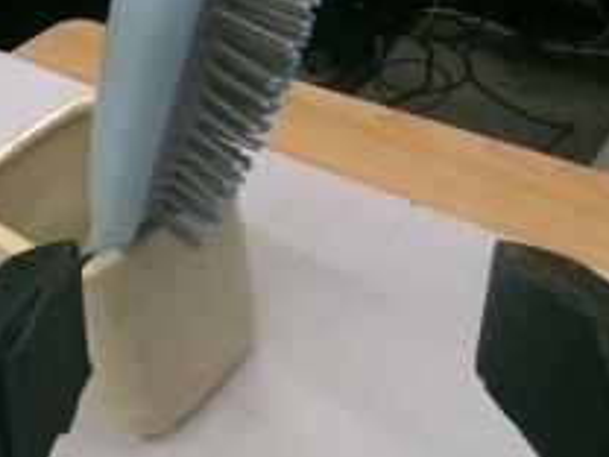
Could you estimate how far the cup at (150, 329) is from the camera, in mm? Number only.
206
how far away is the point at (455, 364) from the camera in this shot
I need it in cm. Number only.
27.9
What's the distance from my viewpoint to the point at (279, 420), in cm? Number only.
26.1
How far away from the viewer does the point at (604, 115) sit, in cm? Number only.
151.4
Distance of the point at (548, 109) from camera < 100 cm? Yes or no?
No
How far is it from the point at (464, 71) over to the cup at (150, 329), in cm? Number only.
158.5
